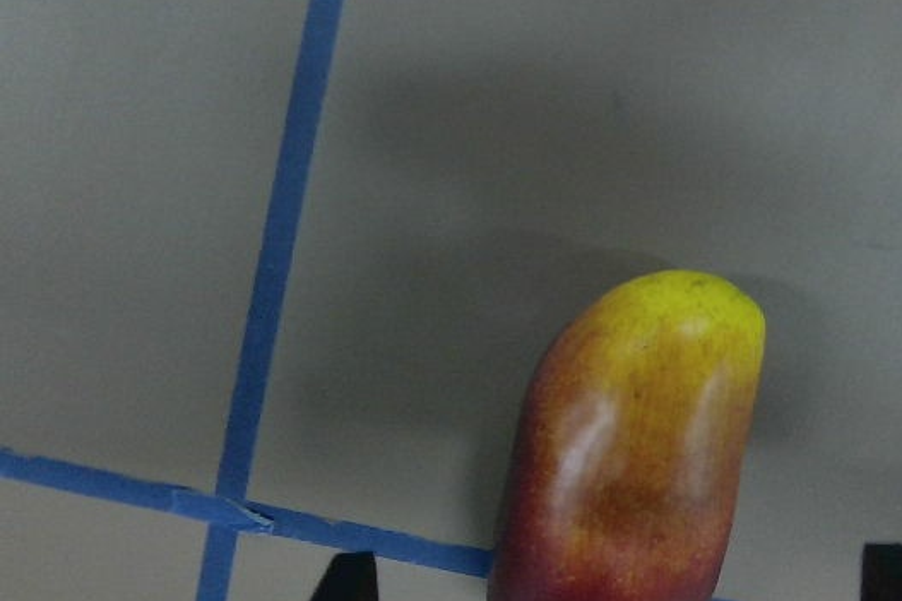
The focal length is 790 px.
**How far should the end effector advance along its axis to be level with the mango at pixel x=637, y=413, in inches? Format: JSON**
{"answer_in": 1.0}

